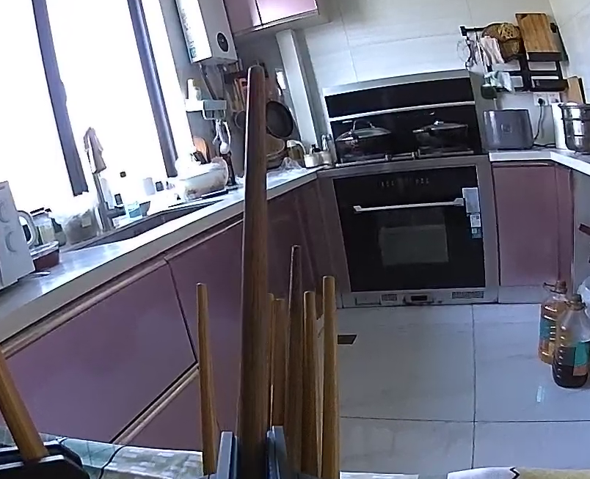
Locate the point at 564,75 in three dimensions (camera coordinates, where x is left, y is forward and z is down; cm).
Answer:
(-160.3, 222.9, -105.7)

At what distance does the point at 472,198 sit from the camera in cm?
214.8

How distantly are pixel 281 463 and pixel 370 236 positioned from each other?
2.331 metres

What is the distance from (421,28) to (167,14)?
1.464m

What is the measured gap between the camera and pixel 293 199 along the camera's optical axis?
2.149m

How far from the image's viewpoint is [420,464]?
1230 mm

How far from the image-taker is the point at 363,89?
259.8 centimetres

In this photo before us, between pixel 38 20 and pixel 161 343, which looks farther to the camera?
pixel 38 20

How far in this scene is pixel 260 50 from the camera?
280.1 centimetres

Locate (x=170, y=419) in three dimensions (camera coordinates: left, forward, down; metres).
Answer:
(0.315, 1.048, 0.454)

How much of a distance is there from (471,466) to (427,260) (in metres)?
1.293

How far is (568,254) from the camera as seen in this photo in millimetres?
1948

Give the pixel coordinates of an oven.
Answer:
(414, 224)

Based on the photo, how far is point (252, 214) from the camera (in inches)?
4.54

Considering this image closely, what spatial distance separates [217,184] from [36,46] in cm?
108.9

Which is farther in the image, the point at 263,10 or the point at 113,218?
the point at 263,10

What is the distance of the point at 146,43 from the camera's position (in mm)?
2259

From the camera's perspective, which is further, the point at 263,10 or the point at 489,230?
the point at 263,10
